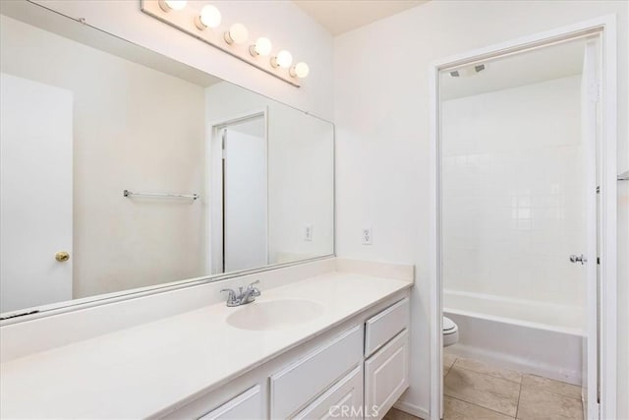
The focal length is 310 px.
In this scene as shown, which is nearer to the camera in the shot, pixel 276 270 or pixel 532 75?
pixel 276 270

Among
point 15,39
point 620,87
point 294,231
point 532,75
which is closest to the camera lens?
point 15,39

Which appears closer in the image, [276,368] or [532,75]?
[276,368]

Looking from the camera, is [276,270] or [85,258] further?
[276,270]

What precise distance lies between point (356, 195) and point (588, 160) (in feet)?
3.96

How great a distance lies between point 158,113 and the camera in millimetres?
1279

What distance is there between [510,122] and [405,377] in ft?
8.18

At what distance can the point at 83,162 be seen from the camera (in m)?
1.06

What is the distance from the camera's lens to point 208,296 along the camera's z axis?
136 cm

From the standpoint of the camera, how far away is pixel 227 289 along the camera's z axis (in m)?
1.42

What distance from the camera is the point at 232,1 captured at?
1.49 metres

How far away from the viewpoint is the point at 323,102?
2119 mm

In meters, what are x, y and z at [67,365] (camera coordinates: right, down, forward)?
(-0.64, 0.40, 0.82)

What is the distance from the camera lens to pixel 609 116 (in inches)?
53.3

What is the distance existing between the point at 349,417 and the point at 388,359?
0.41 metres

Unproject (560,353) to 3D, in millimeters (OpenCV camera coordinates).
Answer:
(1718, 1002, 2188)

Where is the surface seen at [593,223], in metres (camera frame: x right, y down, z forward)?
(1.31, 0.06, 1.48)

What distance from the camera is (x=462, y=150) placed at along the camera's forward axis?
3207mm

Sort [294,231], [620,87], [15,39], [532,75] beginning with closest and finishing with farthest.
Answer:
[15,39] < [620,87] < [294,231] < [532,75]

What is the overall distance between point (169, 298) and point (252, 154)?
85 cm

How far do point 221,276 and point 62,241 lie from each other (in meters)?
0.62

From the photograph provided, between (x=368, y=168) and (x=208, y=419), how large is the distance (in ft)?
5.32

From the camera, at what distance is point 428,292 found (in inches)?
71.4
